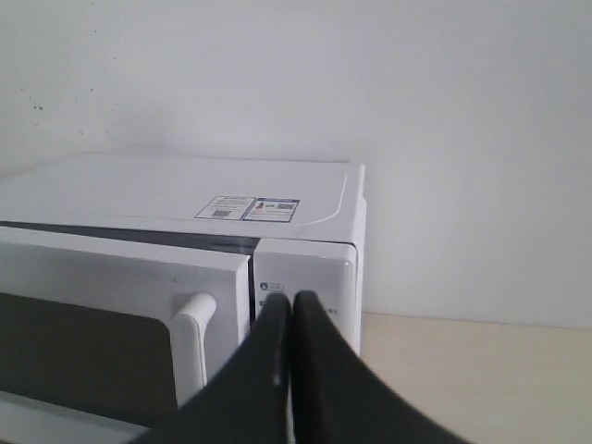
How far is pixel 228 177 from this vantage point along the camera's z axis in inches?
22.03

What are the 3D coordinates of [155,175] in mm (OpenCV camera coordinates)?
(-172, -34, 568)

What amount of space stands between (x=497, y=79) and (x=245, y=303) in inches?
16.50

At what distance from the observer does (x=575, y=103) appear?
21.83 inches

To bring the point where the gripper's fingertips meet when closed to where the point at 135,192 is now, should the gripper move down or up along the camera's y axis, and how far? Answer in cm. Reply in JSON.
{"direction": "up", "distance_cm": 4.2}

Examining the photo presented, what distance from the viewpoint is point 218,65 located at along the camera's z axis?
62.6 cm

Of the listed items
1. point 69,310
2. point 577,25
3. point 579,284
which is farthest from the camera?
point 579,284

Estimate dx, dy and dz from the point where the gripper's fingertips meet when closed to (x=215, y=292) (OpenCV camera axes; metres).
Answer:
(-0.060, 0.037, 0.226)

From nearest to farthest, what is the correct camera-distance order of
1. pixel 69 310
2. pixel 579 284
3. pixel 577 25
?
pixel 69 310, pixel 577 25, pixel 579 284

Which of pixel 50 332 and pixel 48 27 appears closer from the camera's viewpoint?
pixel 50 332

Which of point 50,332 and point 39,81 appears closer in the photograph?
point 50,332

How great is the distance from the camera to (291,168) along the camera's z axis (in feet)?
1.947

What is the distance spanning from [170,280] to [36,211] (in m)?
0.189

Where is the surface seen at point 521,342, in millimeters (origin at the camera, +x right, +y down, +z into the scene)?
(322, 200, 654)

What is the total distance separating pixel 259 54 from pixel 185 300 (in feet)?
1.229

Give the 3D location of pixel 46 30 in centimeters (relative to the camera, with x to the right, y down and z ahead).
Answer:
(-35.6, -24.8, 66.1)

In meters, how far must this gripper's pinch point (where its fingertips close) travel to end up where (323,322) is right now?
0.024

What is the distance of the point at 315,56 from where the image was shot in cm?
59.4

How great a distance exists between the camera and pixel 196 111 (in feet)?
2.165

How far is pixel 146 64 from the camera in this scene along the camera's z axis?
64.8 cm

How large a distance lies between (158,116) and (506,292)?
57.0 cm

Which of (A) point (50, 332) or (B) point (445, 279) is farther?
(B) point (445, 279)

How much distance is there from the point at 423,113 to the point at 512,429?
384 millimetres

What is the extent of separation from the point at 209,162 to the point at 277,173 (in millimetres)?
116

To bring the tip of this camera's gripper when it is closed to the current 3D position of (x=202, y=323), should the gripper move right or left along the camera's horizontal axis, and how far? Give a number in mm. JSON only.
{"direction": "left", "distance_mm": 65}

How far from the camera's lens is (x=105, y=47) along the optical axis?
0.651 metres

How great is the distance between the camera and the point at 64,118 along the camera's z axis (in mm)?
712
